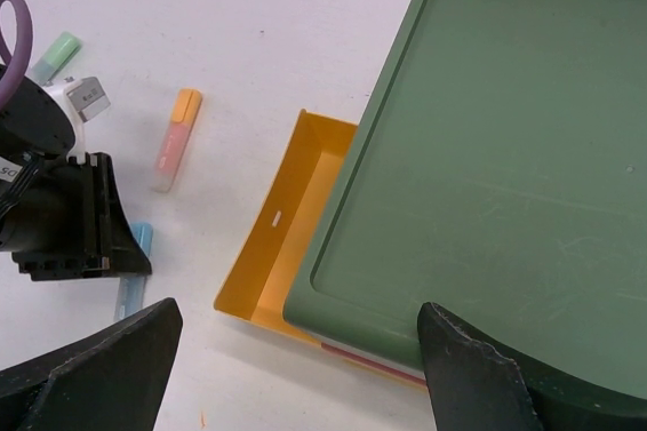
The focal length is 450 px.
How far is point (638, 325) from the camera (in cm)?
14.4
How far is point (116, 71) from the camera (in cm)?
52.3
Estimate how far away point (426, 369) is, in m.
0.142
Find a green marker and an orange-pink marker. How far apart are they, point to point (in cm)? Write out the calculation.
Green marker: at (54, 56), depth ~ 53.1 cm
Orange-pink marker: at (176, 136), depth ~ 46.4 cm
Offset across the image ~ 20.5 cm
Depth offset = 53.1 - 46.4 = 6.7 cm
Distance = sqrt(offset across the image**2 + depth offset**2) = sqrt(20.5**2 + 6.7**2) = 21.6 cm
